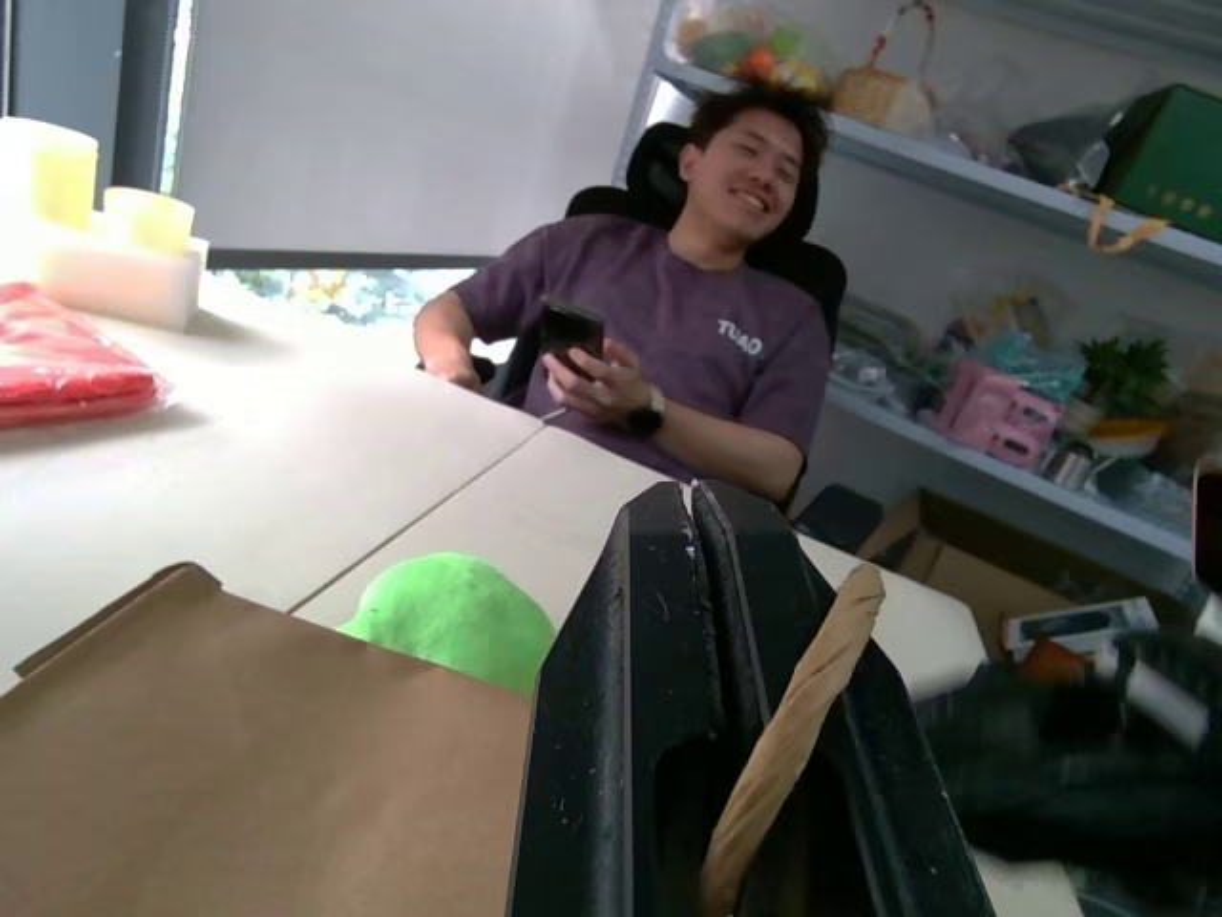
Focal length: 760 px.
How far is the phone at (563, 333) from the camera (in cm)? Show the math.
Real span ≈ 8.3 cm
Edges: (541, 322), (603, 353)
Apparent span = √((603 - 541)² + (353 - 322)²) = 69 px
Depth = focal length × real span / apparent span = 760 × 8.3 / 69 = 91.4 cm
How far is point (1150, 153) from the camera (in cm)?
122.6
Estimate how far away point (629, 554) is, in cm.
7.5
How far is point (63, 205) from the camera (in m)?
0.552
